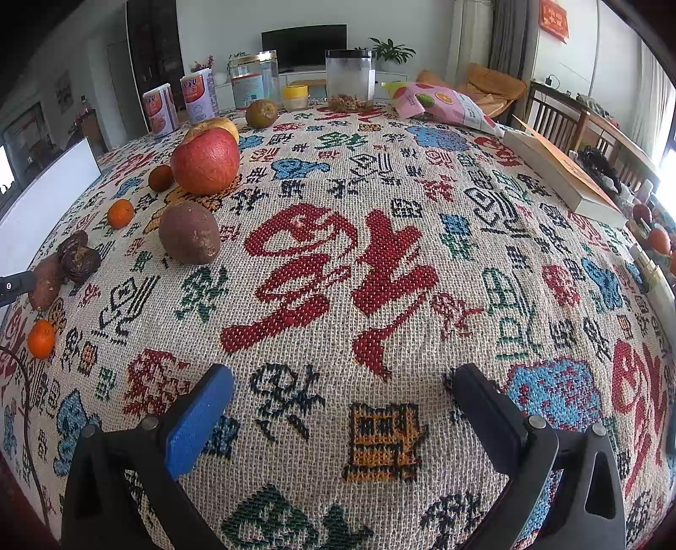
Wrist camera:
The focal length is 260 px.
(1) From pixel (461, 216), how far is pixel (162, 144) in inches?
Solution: 20.2
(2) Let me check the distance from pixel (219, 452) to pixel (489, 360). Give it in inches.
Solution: 5.3
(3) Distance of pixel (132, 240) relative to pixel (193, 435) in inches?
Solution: 8.0
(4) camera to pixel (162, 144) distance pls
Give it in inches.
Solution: 13.7
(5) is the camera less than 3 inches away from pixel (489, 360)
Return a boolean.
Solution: False
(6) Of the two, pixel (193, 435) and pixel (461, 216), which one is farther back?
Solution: pixel (461, 216)
